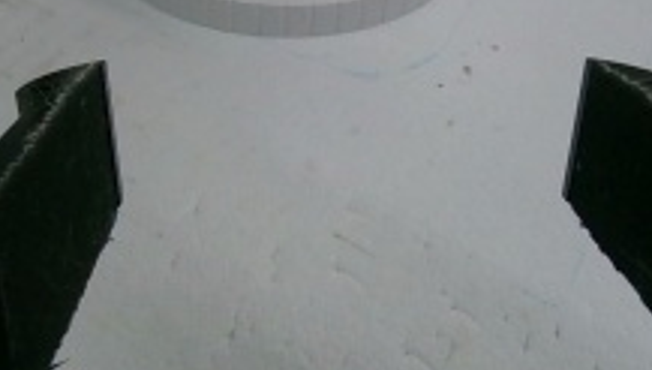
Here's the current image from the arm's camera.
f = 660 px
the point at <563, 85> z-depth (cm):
24.3
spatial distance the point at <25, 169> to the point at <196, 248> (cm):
11.4
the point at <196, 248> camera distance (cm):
18.9
